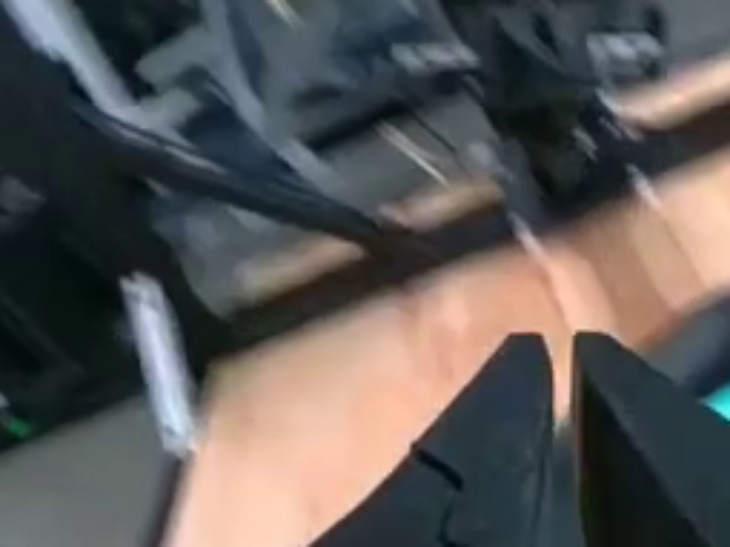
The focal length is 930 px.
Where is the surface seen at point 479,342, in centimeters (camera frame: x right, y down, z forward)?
(9.1, 5.3, 72.1)

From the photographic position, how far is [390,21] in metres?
1.301

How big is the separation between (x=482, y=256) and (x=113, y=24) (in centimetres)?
333.5

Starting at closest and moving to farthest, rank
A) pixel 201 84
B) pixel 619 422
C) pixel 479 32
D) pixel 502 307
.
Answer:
pixel 619 422, pixel 479 32, pixel 502 307, pixel 201 84

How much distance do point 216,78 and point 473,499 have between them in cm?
257.5

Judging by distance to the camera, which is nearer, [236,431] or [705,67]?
[236,431]

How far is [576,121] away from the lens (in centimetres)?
79.4

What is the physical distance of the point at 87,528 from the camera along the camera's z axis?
76.9 cm

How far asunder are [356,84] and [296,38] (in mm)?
407

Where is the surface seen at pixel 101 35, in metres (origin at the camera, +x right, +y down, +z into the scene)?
(-1.049, -0.964, 3.841)

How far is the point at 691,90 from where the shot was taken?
34.89 inches

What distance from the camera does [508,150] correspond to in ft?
2.926

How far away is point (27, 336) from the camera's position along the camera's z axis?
997mm

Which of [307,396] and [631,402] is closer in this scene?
[631,402]

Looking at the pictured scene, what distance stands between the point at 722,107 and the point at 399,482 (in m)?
0.840

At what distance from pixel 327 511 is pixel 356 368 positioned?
159mm

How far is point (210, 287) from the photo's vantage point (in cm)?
100.2

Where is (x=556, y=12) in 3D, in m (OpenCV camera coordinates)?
(0.125, -0.169, 0.584)

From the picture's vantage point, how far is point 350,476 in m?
0.658

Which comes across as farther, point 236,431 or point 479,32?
point 236,431

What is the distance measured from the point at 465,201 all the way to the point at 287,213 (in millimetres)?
180

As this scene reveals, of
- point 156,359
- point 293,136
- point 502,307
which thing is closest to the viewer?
point 502,307

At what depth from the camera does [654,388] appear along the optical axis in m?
0.086
